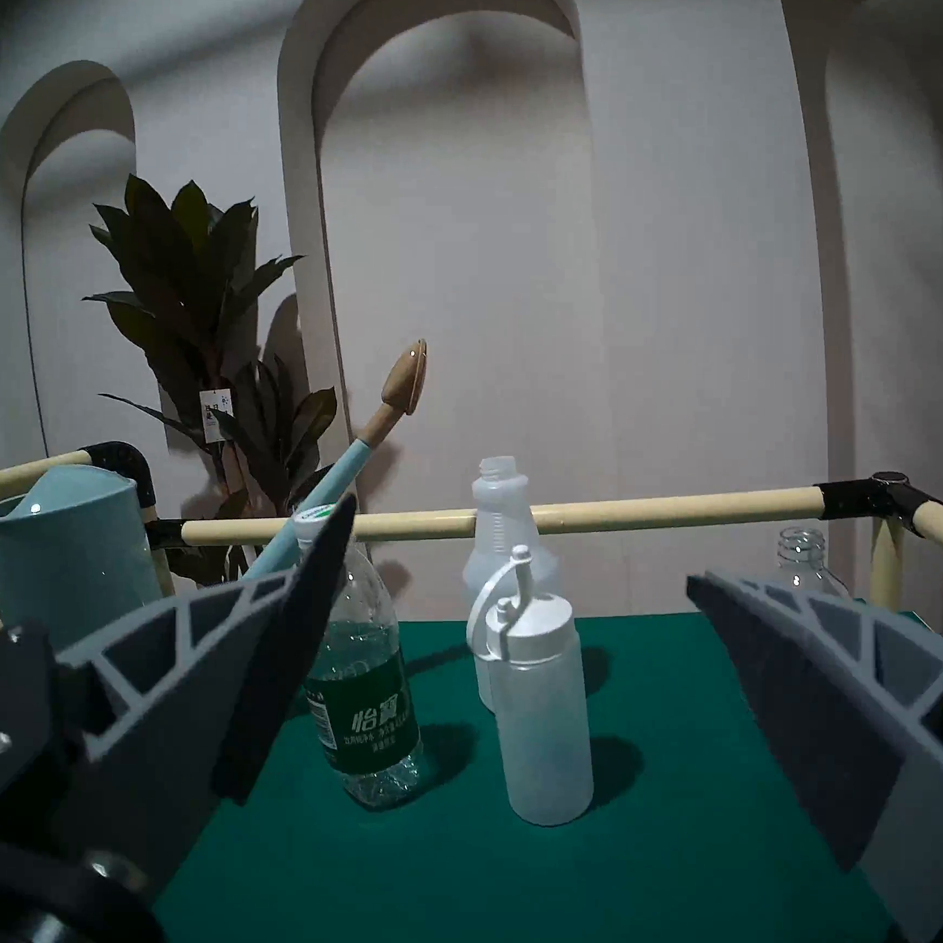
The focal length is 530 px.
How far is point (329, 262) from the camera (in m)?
1.53
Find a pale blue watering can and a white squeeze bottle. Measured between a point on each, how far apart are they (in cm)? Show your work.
Pale blue watering can: pixel (67, 553), depth: about 28.6 cm
White squeeze bottle: pixel (527, 636), depth: about 26.3 cm
Gap across the image: about 28.3 cm
Depth gap = 28.6 - 26.3 = 2.3 cm
Distance = sqrt(gap across the image^2 + depth gap^2) = sqrt(28.3^2 + 2.3^2) = 28.4 cm
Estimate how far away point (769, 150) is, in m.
1.17
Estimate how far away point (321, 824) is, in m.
0.29
